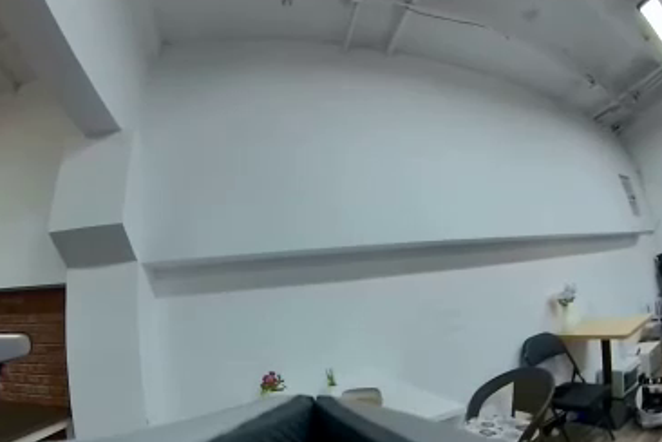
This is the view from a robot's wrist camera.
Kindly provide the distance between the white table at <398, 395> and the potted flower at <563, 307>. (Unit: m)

~1.632 meters

